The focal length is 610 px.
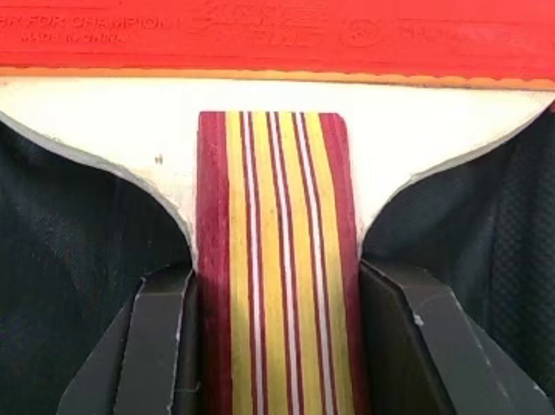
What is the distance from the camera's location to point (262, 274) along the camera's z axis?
0.09 metres

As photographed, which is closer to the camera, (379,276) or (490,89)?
(379,276)

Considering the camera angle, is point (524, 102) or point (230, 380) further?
point (524, 102)

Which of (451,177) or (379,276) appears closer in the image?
(379,276)

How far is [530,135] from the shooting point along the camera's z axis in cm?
13.6

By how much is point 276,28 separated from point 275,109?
0.058 feet

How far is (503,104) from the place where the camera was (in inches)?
4.58

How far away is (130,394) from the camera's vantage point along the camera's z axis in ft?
0.20

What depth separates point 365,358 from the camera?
0.09 m

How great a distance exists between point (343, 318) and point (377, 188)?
2.5 centimetres

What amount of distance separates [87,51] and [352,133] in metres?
0.05

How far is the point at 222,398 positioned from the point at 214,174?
3.5 cm

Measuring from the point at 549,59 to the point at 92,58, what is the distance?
3.34 inches

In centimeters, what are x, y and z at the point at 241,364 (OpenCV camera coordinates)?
(-0.5, 2.1, 8.0)

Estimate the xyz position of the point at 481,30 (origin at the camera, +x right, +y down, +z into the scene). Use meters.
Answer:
(0.038, -0.034, 0.122)

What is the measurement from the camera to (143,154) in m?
0.10

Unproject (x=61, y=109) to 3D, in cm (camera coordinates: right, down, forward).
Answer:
(-3.7, -1.7, 10.2)

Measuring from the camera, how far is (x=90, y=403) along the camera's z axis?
0.06 m

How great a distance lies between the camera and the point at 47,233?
113mm

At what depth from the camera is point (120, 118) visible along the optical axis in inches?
4.04
